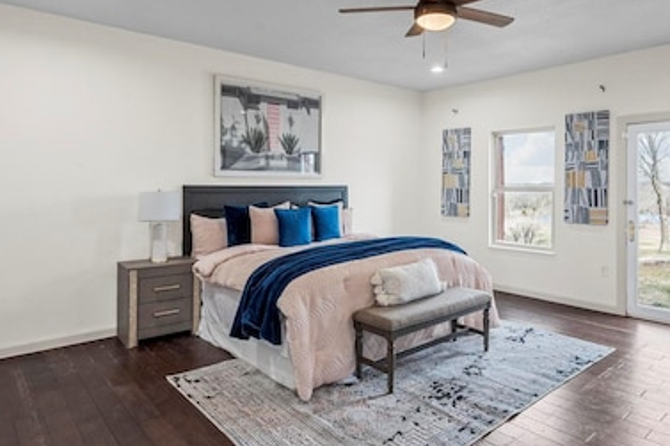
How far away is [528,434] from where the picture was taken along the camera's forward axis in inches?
101

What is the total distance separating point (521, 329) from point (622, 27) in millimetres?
2805

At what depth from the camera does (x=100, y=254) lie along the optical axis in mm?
4289

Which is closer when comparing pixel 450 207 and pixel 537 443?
pixel 537 443

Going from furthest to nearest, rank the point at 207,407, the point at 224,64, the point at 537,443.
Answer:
1. the point at 224,64
2. the point at 207,407
3. the point at 537,443

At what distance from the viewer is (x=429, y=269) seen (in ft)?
11.8

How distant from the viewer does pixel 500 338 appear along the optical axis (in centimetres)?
405

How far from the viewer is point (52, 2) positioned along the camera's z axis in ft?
12.0

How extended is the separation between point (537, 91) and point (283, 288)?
395 cm

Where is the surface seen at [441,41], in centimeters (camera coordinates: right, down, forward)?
(102, -172, 426)

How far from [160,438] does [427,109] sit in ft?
17.6

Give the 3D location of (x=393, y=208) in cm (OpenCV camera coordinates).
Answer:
(84, -22, 650)

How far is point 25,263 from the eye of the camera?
156 inches

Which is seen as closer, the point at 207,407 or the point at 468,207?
the point at 207,407

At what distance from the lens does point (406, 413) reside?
112 inches

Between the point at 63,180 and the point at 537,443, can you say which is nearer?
the point at 537,443

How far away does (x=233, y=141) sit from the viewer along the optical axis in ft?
16.2

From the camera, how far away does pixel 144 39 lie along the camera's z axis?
438 centimetres

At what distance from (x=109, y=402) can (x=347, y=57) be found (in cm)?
369

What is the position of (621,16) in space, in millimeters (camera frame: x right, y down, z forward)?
(2301, -1655, 3461)

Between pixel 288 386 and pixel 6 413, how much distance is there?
1616 mm

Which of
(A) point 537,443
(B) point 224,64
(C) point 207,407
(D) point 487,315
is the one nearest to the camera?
(A) point 537,443

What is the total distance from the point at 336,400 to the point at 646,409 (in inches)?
73.4
